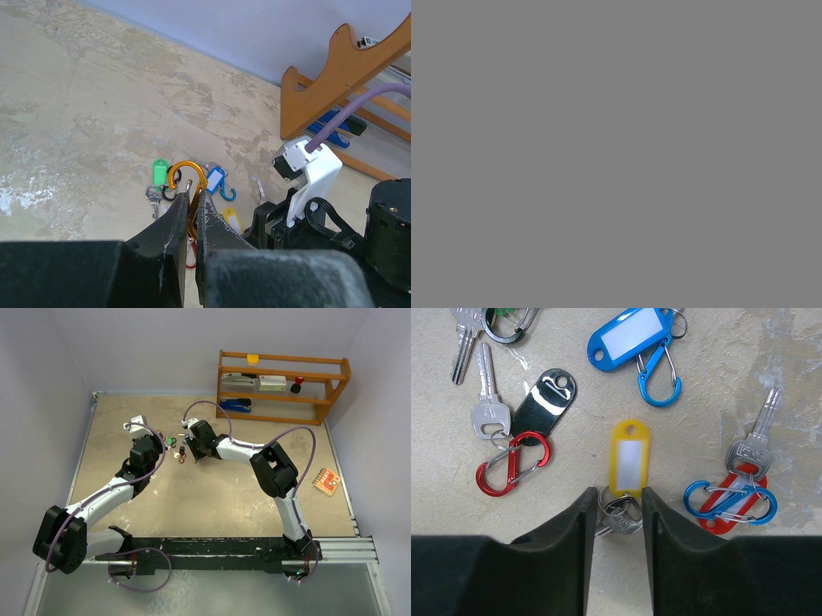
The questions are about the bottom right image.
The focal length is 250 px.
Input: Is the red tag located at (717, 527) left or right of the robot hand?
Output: Right
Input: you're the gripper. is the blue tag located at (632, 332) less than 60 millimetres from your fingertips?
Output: No
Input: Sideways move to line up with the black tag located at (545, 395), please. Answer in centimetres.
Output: Left by 4.2 centimetres
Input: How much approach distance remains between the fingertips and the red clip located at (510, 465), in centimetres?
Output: 1.0 centimetres
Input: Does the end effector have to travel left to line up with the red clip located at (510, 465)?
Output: Yes
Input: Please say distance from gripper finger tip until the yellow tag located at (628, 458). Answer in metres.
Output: 0.021 metres
